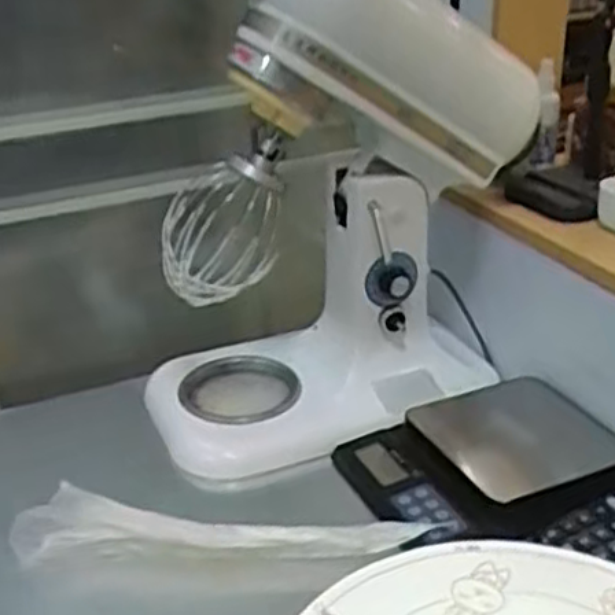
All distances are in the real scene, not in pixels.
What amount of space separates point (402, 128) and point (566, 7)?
274mm

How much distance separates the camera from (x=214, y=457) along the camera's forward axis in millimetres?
915

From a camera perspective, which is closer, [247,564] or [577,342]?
[247,564]

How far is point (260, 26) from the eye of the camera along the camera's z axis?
851 mm

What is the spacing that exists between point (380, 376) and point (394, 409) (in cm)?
3.8

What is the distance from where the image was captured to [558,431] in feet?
2.966

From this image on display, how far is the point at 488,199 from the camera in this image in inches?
40.52

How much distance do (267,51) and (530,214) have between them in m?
0.353

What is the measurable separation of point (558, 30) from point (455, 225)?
251 millimetres

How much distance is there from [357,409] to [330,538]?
0.594 ft

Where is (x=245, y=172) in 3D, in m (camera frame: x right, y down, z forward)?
(-0.062, -0.133, 0.896)

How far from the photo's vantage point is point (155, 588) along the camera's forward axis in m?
0.801

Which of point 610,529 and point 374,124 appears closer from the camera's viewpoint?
point 610,529

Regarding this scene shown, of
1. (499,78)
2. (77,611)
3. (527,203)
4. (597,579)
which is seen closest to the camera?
(597,579)

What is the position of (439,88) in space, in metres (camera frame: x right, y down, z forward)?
(0.127, -0.211, 0.880)

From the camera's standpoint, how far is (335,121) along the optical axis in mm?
1079

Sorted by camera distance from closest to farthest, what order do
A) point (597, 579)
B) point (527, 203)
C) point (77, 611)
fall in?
point (597, 579) < point (77, 611) < point (527, 203)

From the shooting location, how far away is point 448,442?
2.972 ft

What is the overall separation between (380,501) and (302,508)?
0.149 m

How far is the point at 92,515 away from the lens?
81.5cm

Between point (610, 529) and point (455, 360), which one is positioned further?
point (455, 360)

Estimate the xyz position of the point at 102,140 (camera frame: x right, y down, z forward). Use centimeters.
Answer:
(-23.6, -19.2, 103.6)

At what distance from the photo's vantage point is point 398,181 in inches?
36.71
